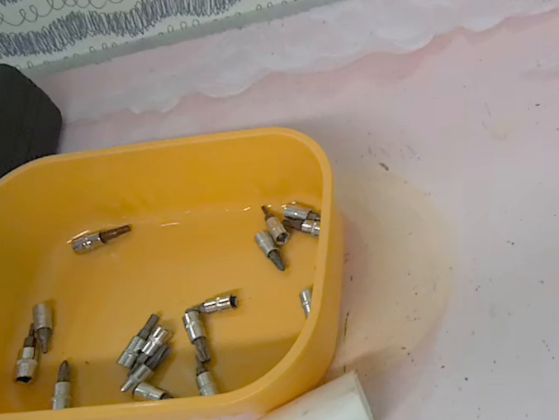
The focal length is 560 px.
For this image, is the surface at 120,91 less than 40 in away from the camera? Yep
For this image, is the surface at 486,107 less than 9 in away from the camera? Nope
For this image, is the surface at 125,207 less than 10 in away from the camera? Nope
For this image, is the surface at 116,128 less than 10 in away from the camera? Nope
For this image, is the surface at 257,289 less than 20 in away from the camera? Yep
For this image, is the surface at 352,81 less than 30 in away from the camera? Yep
Straight-line distance, the surface at 352,81 to the surface at 120,91? About 8.5 in
how far apart the surface at 257,289 and the surface at 364,42 About 8.7 in
